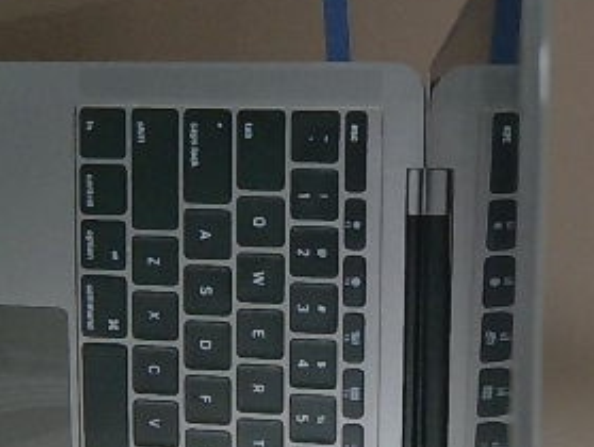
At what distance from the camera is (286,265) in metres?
0.366

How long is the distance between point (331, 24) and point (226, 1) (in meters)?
0.041

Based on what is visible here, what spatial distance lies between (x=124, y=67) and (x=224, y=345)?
0.101 meters

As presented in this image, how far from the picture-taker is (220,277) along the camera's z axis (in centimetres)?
37.1

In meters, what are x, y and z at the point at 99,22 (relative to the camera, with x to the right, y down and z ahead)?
(-0.071, -0.074, 0.414)

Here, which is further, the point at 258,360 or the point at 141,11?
the point at 141,11

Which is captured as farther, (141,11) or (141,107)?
(141,11)

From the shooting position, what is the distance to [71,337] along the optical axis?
385 mm

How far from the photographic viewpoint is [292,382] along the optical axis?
1.211ft

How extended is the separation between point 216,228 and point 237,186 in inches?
0.65

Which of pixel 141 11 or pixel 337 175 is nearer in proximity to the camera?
pixel 337 175

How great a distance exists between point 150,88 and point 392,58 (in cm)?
10.4

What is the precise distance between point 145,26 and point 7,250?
98 millimetres

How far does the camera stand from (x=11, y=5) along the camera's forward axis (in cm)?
41.1

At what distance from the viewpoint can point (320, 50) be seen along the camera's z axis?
42.6 cm

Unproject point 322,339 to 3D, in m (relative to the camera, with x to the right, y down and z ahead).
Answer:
(0.009, 0.040, 0.365)

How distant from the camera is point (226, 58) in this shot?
41.9cm

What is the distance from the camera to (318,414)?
0.368 m

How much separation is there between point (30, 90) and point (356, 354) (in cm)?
14.3

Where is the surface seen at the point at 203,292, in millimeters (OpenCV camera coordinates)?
(-31, 24, 373)

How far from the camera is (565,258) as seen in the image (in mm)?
448
